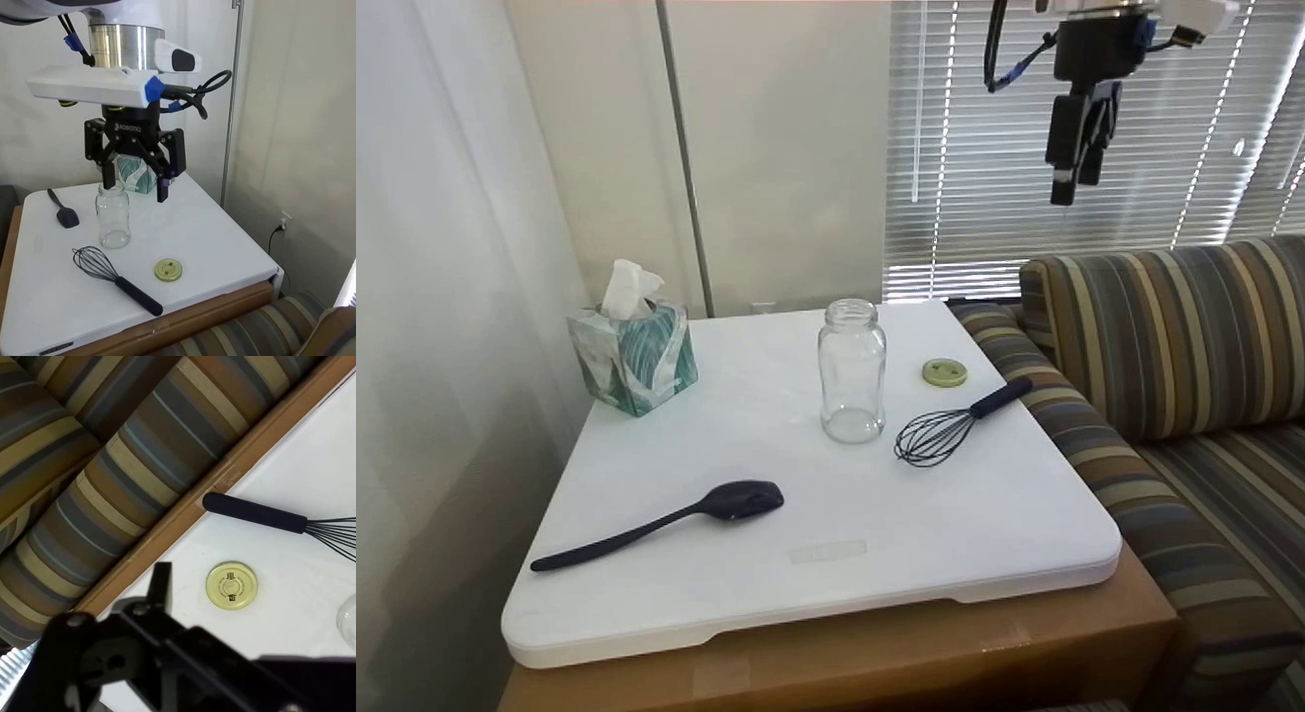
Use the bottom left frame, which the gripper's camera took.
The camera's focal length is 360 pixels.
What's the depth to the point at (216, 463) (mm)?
~494 mm.
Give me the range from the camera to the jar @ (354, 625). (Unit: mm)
~451 mm.
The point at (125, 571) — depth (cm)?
~51.4 cm.
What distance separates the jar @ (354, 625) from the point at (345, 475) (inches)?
~7.7 in.
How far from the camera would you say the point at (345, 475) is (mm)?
~411 mm.
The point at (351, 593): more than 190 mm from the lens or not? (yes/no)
Yes.
